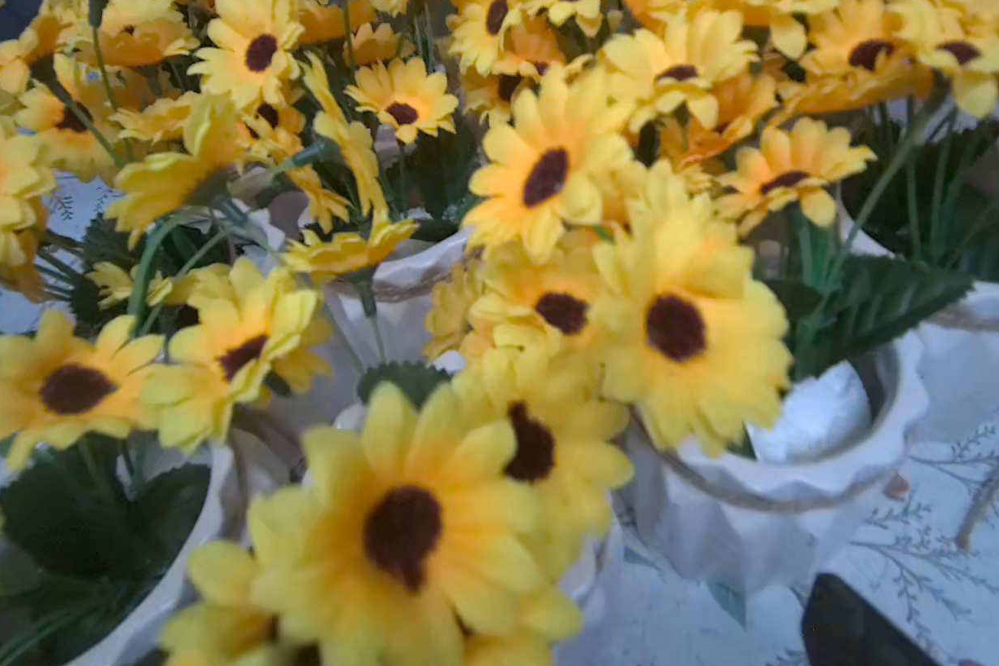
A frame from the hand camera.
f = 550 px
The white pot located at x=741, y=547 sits 3.7 inches from the gripper's fingertips.
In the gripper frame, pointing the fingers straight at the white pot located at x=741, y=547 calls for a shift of 2.4 inches to the right and 1.9 inches down.
